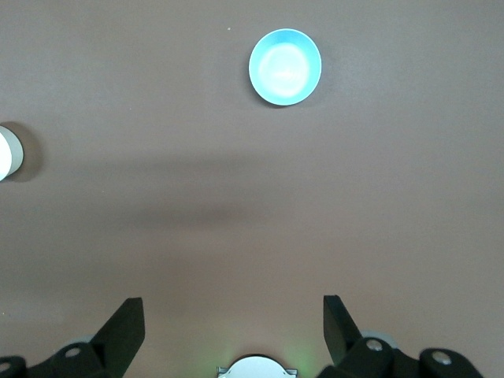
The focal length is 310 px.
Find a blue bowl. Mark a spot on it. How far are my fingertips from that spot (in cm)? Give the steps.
Where the fingertips would meet: at (233, 301), depth ≈ 16.4 cm
Blue bowl: at (286, 62), depth ≈ 53.9 cm
Forward = object depth - fingertip depth = 53.9 - 16.4 = 37.5 cm
Right of the fingertips ≈ 6.8 cm
Down from the fingertips ≈ -28.6 cm
Distance = sqrt(forward^2 + right^2 + down^2) = sqrt(37.5^2 + 6.8^2 + (-28.6)^2) = 47.6 cm
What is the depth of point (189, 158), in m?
0.590
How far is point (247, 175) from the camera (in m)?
0.592
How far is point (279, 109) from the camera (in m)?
0.560
